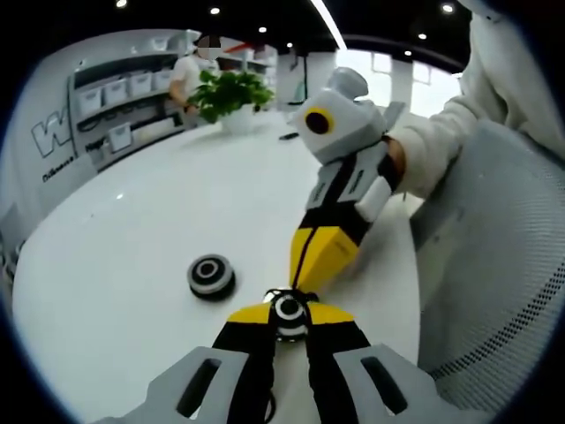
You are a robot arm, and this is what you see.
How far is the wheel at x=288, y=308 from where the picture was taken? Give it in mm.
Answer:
121 mm.
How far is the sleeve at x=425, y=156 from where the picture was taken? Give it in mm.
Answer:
167 mm.
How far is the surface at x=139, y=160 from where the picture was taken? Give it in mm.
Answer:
582 mm.
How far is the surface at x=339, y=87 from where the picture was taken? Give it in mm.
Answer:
132 mm.
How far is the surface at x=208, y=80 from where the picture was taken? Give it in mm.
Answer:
594 mm.
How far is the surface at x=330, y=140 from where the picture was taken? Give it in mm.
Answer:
157 mm.
